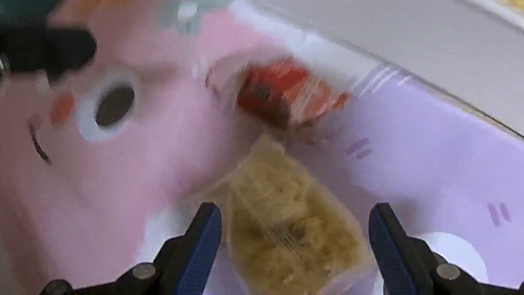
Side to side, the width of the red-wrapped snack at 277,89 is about 4 centimetres.
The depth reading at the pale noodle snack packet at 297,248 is 13 centimetres.
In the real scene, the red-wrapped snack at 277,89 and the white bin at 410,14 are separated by 8 centimetres, point to point.
